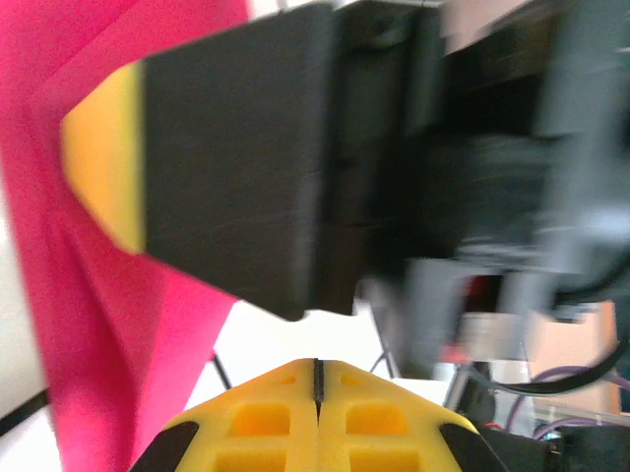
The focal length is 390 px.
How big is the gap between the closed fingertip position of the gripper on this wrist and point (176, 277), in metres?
0.059

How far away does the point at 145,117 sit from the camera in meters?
0.070

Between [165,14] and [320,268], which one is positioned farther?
[165,14]

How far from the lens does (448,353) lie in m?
0.070

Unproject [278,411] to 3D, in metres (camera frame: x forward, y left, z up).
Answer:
(0.072, 0.006, -0.032)

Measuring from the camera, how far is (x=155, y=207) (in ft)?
0.245

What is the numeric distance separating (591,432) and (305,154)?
1.035 feet

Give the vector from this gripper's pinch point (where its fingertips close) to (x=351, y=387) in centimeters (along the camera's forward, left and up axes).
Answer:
(-1.8, -0.6, 0.5)

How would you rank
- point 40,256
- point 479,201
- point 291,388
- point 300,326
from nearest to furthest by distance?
1. point 479,201
2. point 291,388
3. point 40,256
4. point 300,326

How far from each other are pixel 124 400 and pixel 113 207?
6.4cm

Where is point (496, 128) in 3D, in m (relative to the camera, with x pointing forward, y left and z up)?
(0.061, -0.029, 0.017)

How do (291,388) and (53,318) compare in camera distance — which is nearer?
(291,388)

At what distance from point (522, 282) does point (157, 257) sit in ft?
0.219

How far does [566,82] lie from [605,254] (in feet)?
0.161

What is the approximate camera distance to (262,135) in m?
0.068

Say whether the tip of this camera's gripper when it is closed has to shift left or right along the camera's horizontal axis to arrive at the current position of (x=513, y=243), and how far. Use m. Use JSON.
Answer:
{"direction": "right", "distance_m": 0.028}

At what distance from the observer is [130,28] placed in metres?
0.116

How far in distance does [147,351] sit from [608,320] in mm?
589

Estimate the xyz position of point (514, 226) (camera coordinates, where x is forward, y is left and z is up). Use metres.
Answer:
(0.056, -0.029, 0.002)

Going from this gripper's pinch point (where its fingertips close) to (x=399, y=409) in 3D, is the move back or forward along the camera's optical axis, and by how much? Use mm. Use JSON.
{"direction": "back", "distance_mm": 24}

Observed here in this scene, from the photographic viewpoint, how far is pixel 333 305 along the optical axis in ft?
0.271

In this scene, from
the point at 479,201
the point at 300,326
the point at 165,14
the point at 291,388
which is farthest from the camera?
the point at 300,326

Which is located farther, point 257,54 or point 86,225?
point 86,225

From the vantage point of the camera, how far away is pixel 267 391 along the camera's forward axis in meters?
0.075

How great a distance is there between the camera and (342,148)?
2.89 inches

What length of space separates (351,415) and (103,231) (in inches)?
3.24

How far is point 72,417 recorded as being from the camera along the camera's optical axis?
0.100 m
